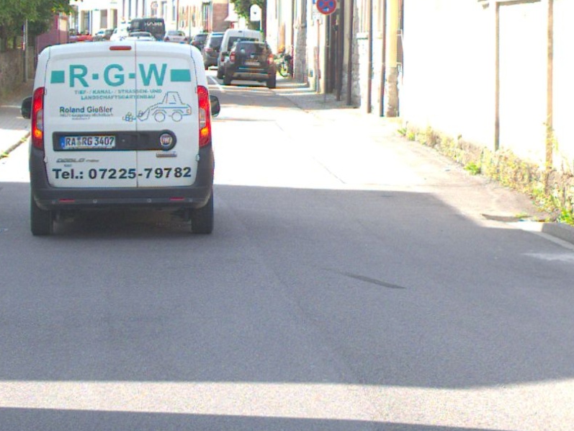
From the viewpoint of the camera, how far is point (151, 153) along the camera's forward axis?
2256 centimetres

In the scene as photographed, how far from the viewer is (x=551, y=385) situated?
44.6 ft

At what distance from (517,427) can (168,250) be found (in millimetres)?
10551

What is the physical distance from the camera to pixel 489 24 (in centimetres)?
3679

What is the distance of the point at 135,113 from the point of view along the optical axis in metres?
22.6

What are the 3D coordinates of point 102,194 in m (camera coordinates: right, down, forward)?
(-1.69, -0.19, 22.58)

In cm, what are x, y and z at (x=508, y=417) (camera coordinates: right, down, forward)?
(109, 98, 1216)

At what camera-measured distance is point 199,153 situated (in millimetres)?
22630

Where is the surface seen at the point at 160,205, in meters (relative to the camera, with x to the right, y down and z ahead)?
(-1.17, -0.09, 22.61)

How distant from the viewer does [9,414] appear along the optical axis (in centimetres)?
1226

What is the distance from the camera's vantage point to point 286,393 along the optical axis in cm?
1289

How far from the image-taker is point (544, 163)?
29960 mm

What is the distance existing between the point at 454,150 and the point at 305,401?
27737 millimetres

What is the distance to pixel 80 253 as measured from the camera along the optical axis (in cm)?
2189
